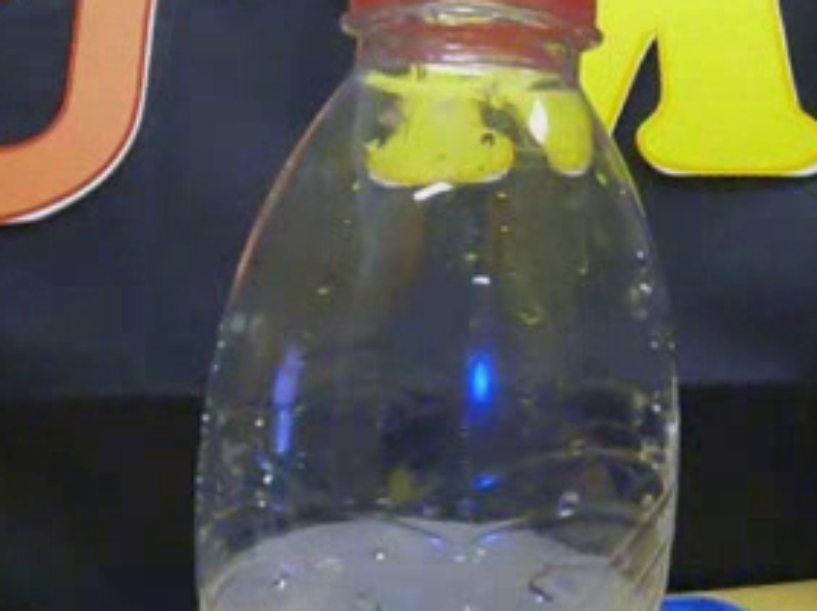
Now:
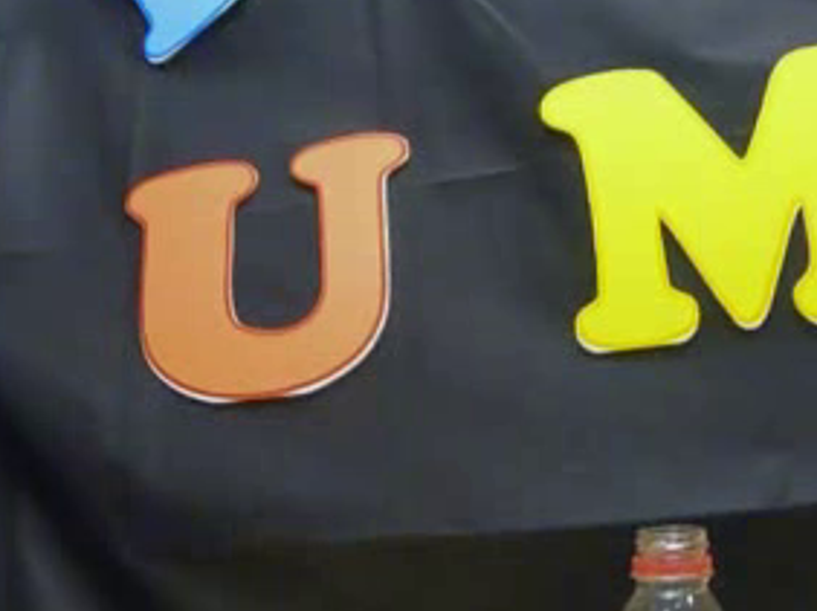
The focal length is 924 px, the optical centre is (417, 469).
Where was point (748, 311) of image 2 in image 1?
[577, 152]
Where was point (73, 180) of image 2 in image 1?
out of view
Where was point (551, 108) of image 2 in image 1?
out of view
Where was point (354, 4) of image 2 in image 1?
out of view
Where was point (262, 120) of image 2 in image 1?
out of view
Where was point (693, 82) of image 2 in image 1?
out of view
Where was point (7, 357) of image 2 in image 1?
out of view
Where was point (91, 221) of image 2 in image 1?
out of view
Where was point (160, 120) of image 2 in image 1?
out of view
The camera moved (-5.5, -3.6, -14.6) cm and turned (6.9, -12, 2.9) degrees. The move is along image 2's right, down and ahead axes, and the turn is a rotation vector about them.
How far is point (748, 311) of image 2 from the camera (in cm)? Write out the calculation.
Match in image 1: (577, 152)
Lens distortion: too large to triangulate
Estimated depth ~ 73.3 cm
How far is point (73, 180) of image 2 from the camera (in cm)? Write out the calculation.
Match in image 1: out of view, so can't triangulate
Estimated depth ~ 91.1 cm
